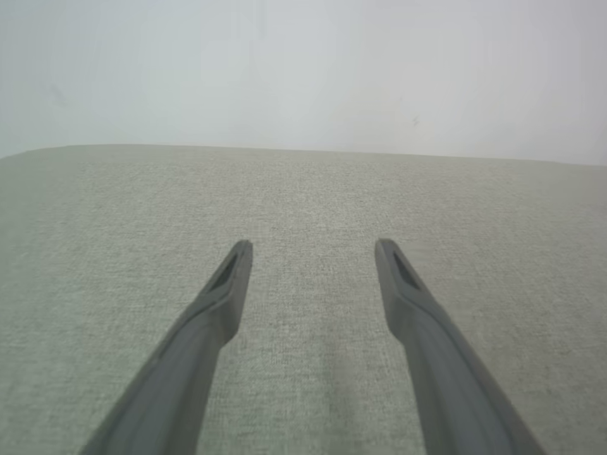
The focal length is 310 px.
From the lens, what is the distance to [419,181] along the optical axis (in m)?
0.310

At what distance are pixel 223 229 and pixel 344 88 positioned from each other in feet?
1.259

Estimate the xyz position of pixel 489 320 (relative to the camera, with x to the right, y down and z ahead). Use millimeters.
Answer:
(107, 53, 171)

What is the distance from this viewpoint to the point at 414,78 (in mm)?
503

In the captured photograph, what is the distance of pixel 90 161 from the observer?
1.065 feet

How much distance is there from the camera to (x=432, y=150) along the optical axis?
22.57 inches

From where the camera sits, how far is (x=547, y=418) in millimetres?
132

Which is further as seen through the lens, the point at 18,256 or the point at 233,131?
the point at 233,131

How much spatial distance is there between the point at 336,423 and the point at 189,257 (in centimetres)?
13.0

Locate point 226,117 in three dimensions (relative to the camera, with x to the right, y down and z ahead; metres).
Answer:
(-0.127, -0.183, 0.519)

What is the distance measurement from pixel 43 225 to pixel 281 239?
17.6cm

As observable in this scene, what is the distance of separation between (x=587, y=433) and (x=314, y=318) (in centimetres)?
13.8

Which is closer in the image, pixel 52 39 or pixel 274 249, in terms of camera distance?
pixel 274 249

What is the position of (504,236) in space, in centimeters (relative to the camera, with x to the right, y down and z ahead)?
(15.7, 0.7, 23.4)

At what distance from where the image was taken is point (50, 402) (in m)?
0.128

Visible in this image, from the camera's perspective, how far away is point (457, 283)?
0.628ft

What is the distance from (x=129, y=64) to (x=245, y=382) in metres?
0.510

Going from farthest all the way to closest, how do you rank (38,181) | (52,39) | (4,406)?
(52,39) > (38,181) > (4,406)

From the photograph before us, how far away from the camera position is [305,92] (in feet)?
1.660

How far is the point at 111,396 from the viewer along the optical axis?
13.1cm

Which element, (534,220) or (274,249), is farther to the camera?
(534,220)

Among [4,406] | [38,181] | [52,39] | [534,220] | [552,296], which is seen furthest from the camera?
[52,39]

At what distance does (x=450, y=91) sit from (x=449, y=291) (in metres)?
0.454
